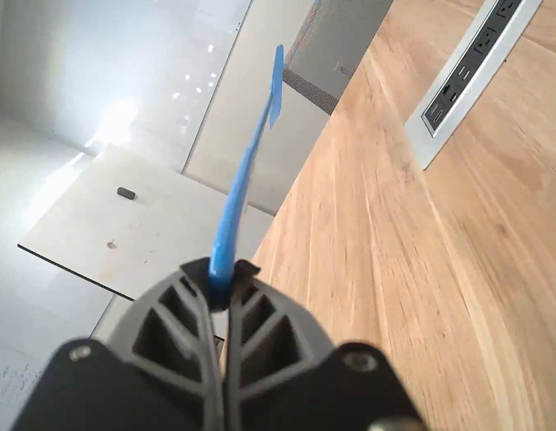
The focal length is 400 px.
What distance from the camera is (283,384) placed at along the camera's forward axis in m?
0.077

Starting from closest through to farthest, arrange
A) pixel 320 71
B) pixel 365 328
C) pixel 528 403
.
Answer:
pixel 528 403
pixel 365 328
pixel 320 71

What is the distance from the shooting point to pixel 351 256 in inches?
20.96

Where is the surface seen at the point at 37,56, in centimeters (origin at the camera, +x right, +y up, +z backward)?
(-190.3, 125.0, -276.5)

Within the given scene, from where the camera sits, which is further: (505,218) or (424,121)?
(424,121)

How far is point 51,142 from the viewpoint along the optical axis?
3067mm

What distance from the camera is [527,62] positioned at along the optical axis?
327 millimetres

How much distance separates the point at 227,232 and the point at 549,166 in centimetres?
24.3

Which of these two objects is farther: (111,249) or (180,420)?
(111,249)

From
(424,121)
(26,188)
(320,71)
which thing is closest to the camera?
(424,121)

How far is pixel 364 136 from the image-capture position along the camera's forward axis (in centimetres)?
69.1

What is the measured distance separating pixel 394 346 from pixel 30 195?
293.2 cm

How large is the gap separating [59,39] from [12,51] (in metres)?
0.490

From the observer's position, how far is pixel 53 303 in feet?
7.081

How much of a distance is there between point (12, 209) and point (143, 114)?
1193 millimetres

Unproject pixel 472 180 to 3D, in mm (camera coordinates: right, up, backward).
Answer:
(168, 28, -348)

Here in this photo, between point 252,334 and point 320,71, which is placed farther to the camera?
point 320,71

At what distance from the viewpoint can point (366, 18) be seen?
1.036 metres

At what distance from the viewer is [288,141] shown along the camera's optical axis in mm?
2977

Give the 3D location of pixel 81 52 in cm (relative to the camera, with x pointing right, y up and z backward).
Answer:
(-147.8, 123.2, -271.7)

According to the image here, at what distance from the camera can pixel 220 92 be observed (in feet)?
9.210

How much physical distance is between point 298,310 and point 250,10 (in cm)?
274.5

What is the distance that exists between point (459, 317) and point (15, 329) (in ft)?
7.588
